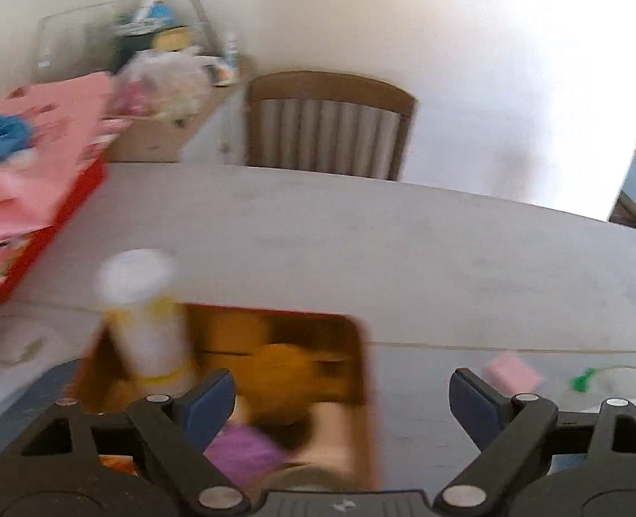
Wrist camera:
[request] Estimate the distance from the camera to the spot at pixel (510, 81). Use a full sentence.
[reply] The camera sees the spot at pixel (510, 81) at a depth of 1043 millimeters.
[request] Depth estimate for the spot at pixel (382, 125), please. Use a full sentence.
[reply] Relative to the camera, the spot at pixel (382, 125) sits at a depth of 1085 millimeters.
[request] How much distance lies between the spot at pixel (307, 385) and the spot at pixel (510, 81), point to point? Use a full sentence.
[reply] The real-world distance between the spot at pixel (307, 385) and the spot at pixel (510, 81) is approximately 1144 millimeters.
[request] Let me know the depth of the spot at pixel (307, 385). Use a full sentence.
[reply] Measured from the camera, the spot at pixel (307, 385) is 250 millimeters away.
